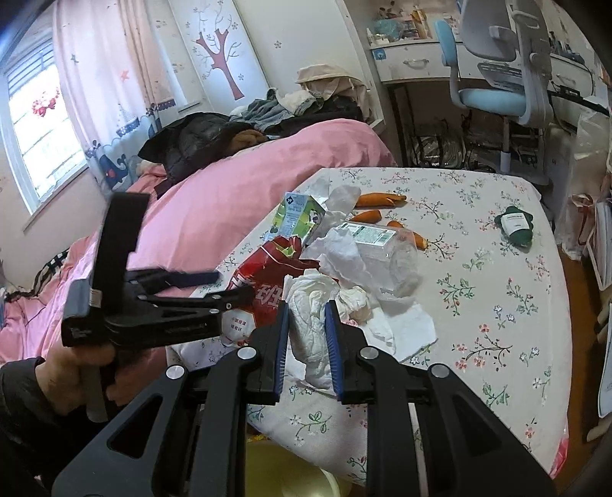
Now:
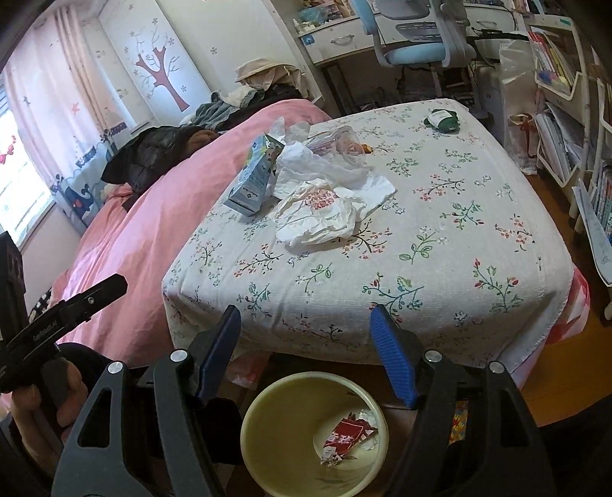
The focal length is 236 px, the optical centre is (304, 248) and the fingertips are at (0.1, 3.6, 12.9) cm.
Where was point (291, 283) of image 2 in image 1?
[284, 420]
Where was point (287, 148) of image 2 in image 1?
[332, 235]
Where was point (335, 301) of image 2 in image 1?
[320, 456]
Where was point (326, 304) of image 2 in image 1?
[311, 455]
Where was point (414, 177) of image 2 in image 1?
[462, 321]
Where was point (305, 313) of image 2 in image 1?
[291, 449]
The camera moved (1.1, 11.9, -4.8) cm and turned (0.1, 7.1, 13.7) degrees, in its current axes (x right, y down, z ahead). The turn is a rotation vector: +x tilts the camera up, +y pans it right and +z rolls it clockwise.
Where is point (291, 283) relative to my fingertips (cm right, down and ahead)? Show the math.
Match in image 1: (284, 420)
Lens distortion: too large to triangulate
Depth by eye: about 21.1 cm
Right of the camera = (x - centre x) * depth / focal length = (291 - 304) * 21.1 / 236 = -1.2 cm
Down from the camera = (y - centre y) * depth / focal length = (283 - 248) * 21.1 / 236 = 3.1 cm
From the fingertips = (right, down, depth) - fingertips = (-1.2, 3.1, 21.1) - (0.1, 3.6, 12.9) = (-1.3, -0.5, 8.2) cm
Between the fingers? no
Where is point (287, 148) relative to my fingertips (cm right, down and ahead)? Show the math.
Match in image 1: (332, 235)
Lens distortion: too large to triangulate
Depth by eye: about 29.5 cm
Right of the camera: about -2.3 cm
Down from the camera: about -13.4 cm
From the fingertips = (right, down, depth) - fingertips = (-2.3, -13.4, 29.5) - (0.1, 3.6, 12.9) = (-2.4, -17.0, 16.6) cm
Between the fingers? no
